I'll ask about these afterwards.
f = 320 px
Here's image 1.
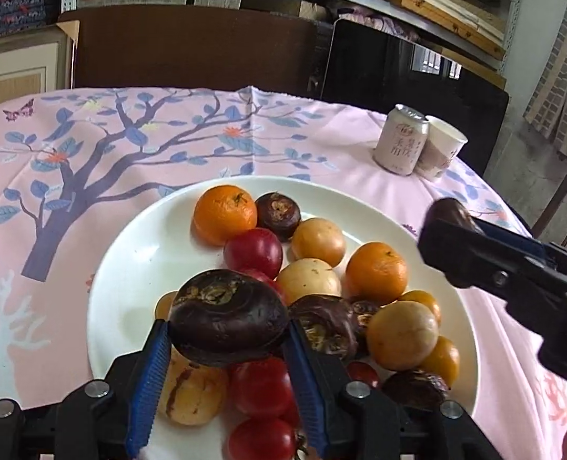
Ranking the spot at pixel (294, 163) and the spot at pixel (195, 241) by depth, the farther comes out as the spot at pixel (294, 163).
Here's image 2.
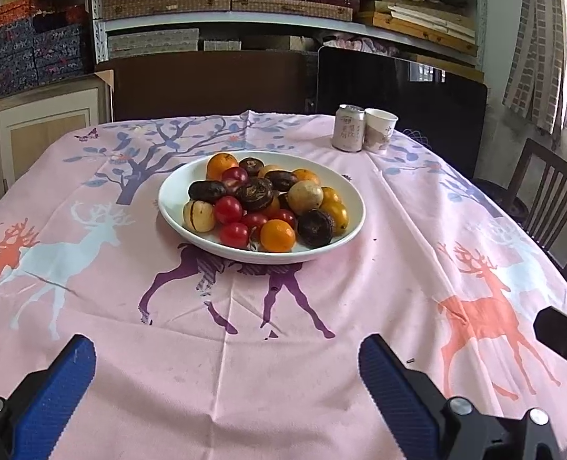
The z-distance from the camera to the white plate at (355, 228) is 14.2 inches.
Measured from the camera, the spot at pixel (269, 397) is 8.4 inches away.
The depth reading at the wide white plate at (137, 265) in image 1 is 7.3 inches.
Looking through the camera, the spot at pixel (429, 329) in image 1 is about 6.1 inches away.
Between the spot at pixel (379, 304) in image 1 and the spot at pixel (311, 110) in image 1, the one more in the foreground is the spot at pixel (379, 304) in image 1.
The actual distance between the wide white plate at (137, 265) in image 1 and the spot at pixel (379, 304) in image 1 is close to 6.2 inches.
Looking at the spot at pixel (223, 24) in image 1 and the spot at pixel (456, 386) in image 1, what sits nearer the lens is the spot at pixel (456, 386) in image 1.
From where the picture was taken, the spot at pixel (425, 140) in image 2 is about 56.7 inches away.
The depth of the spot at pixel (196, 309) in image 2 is 10.9 inches.
